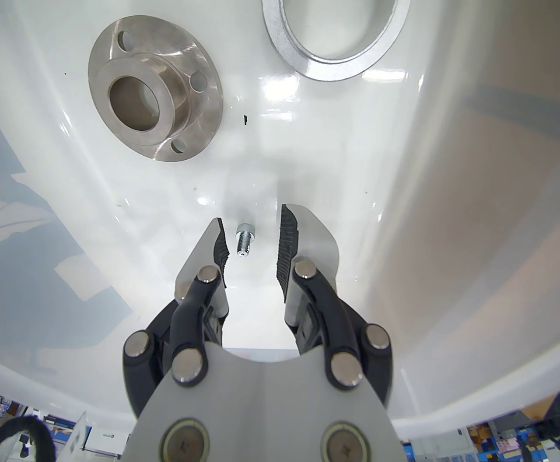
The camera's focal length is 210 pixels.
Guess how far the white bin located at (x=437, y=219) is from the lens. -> 3.9 in
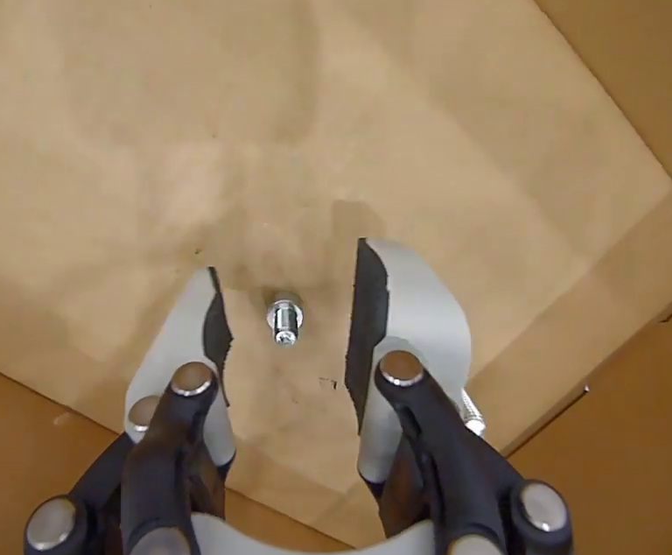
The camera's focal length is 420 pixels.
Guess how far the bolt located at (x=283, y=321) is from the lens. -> 5.3 in
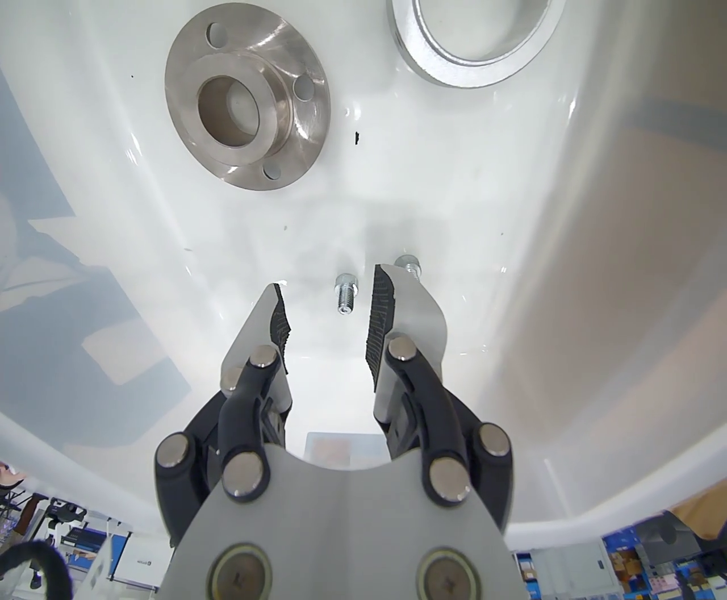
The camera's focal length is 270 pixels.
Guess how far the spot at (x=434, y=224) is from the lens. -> 4.9 in
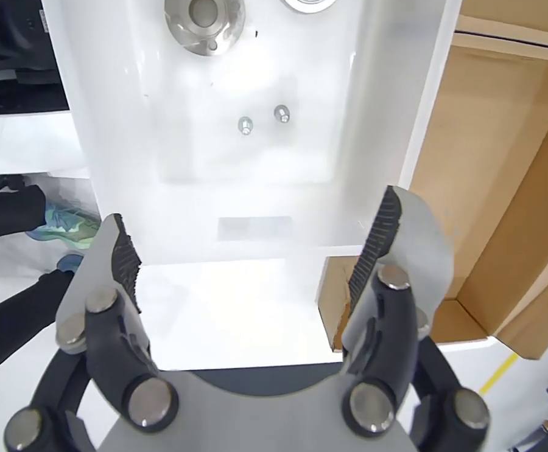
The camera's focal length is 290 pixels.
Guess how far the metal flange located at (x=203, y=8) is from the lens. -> 7.0 in
